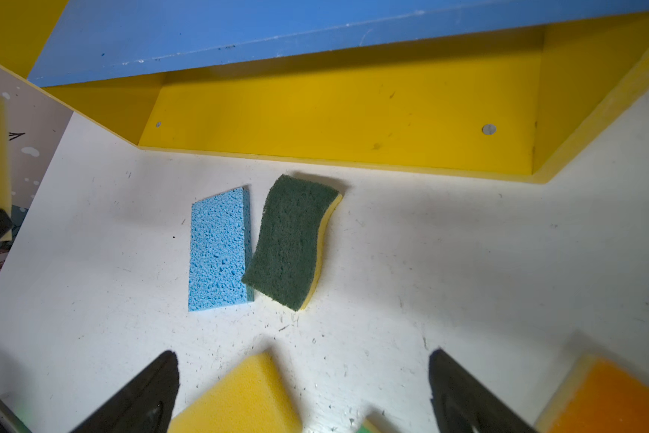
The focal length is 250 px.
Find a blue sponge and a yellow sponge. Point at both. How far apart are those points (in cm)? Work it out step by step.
Blue sponge: pixel (221, 250), depth ≈ 27.7 cm
Yellow sponge: pixel (243, 413), depth ≈ 20.6 cm
Offset across the image ≈ 12.3 cm
Depth offset = 27.7 - 20.6 = 7.1 cm
Total distance = √(offset across the image² + depth offset²) = √(12.3² + 7.1²) = 14.2 cm
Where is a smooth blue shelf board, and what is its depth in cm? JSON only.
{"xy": [115, 36], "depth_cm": 22.3}
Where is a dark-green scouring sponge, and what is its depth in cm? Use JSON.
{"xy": [283, 269], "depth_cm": 23.3}
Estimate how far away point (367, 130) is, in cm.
25.2
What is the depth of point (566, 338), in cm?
16.6
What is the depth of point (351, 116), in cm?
26.4
